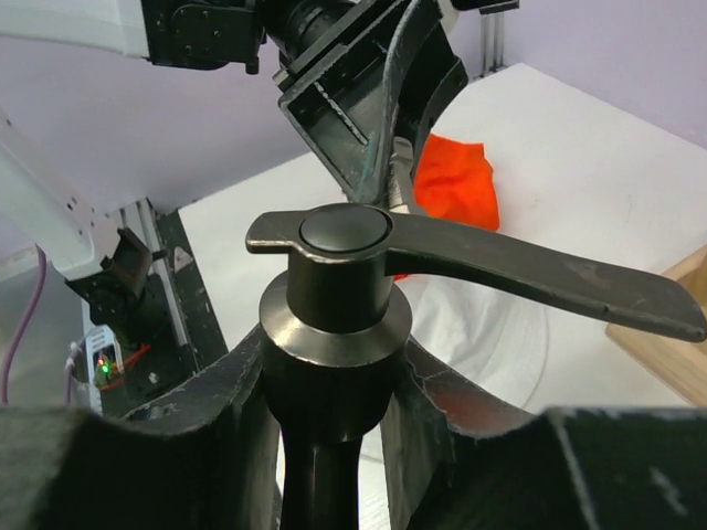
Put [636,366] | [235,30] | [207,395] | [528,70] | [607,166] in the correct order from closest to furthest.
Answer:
1. [207,395]
2. [235,30]
3. [636,366]
4. [607,166]
5. [528,70]

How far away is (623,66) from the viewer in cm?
73.7

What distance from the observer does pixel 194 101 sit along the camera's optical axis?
77.0cm

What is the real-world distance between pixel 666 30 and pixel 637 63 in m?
0.061

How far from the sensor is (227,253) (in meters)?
0.697

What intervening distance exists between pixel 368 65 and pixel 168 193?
68.0 centimetres

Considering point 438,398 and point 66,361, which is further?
point 66,361

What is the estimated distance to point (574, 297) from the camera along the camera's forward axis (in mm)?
74

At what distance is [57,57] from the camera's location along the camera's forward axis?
0.645m

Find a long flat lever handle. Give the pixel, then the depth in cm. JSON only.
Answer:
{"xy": [531, 271], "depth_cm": 7.6}

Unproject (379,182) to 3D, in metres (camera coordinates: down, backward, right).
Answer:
(-0.040, -0.235, 0.012)

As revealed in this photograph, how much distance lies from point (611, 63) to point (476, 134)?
225 millimetres

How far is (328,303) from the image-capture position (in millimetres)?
79

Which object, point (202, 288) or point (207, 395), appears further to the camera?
point (202, 288)

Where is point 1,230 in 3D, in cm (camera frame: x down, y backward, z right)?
(-5.6, -74.2, -56.8)

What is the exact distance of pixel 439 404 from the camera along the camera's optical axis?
7.8 cm

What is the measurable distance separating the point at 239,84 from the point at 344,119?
60.6 cm

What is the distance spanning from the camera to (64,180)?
0.463 m
